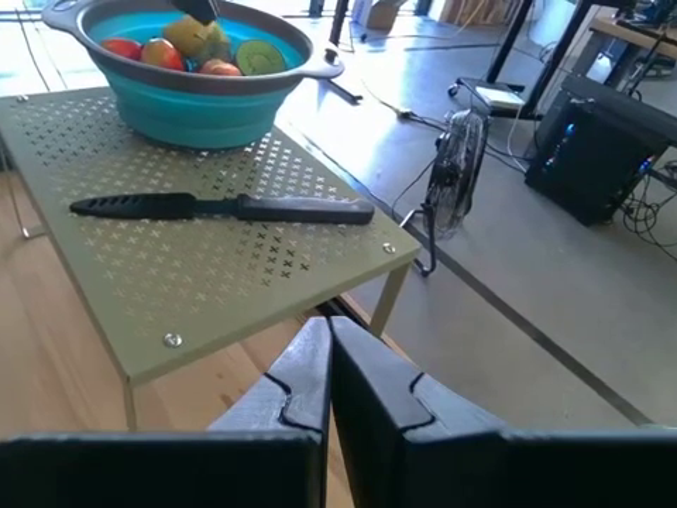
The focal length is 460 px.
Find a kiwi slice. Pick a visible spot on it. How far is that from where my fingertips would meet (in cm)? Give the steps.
Where the fingertips would meet: pixel (335, 331), depth ~ 10.9 cm
Kiwi slice: pixel (258, 57), depth ~ 41.6 cm
Forward = object depth - fingertip depth = 41.6 - 10.9 = 30.7 cm
Right of the fingertips ~ -4.0 cm
Down from the fingertips ~ -19.8 cm
Total distance = sqrt(forward**2 + right**2 + down**2) = sqrt(30.7**2 + (-4.0)**2 + (-19.8)**2) = 36.7 cm
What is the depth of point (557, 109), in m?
2.65
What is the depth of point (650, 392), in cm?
167.0
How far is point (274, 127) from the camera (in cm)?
43.9
